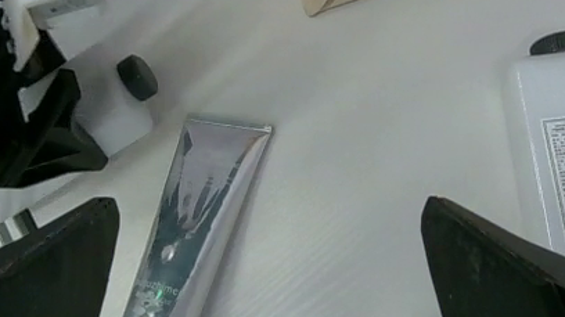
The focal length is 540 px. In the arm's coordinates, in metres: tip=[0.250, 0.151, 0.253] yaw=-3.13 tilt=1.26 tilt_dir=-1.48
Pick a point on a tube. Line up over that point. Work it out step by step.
Tube: at (193, 233)
Where the gripper would land: (359, 297)
Error right in the image ≈ -0.111 m
Error up in the image ≈ 0.045 m
Image right, in the arm's axes = (cos(yaw), sin(yaw)) = (cos(-3.13), sin(-3.13)) = (-1.000, -0.012)
Image up, in the arm's axes = (-sin(yaw), cos(yaw)) = (0.012, -1.000)
Move = error right × image right + error up × image up = -0.111 × (-1.000, -0.012) + 0.045 × (0.012, -1.000) = (0.112, -0.044) m
Goal = tip + move = (0.250, 0.151) + (0.112, -0.044) = (0.362, 0.107) m
Distance to move = √(0.112² + (-0.044)²) = 0.120 m
Lined up to begin with (within 0.02 m)? 0.120 ≥ 0.02, so no
